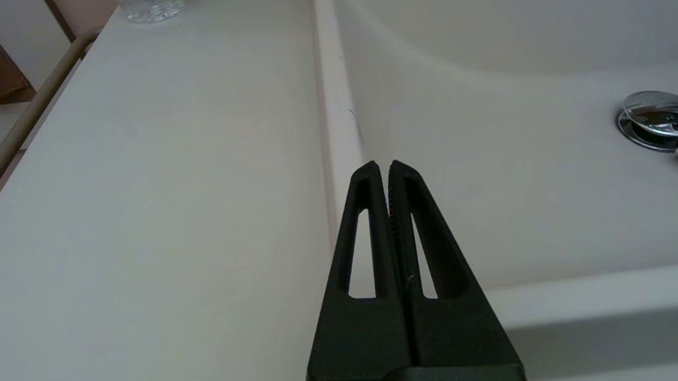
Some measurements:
distance from camera to point (x=196, y=111) (inches): 15.1
point (x=296, y=74) / point (x=196, y=111) distance (inches): 4.0
point (x=267, y=114) camera distance (inches): 14.7
